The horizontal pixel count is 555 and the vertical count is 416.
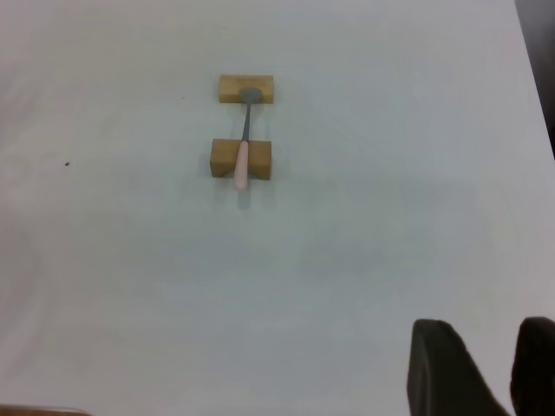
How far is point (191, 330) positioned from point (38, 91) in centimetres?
34.5

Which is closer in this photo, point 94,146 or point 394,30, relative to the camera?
point 94,146

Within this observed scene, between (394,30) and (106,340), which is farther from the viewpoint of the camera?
(394,30)

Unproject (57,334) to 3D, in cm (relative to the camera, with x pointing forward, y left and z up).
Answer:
(47.0, 19.0, -10.8)

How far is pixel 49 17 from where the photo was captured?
0.679 m

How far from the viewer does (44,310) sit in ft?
1.577

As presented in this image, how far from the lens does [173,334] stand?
0.472 metres

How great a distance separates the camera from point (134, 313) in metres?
0.481

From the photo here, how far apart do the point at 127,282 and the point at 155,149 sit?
0.514 feet

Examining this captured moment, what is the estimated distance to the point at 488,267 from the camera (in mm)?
514

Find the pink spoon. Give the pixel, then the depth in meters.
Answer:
(244, 150), 0.532 meters

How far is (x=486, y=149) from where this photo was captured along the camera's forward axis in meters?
0.588

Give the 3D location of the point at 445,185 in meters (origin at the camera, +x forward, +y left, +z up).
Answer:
(0.563, -0.183, 0.029)

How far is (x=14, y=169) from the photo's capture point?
0.558 metres

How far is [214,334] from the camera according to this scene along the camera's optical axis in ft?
1.551

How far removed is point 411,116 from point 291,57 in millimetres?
165

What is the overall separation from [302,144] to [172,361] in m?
0.270

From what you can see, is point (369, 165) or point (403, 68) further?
point (403, 68)
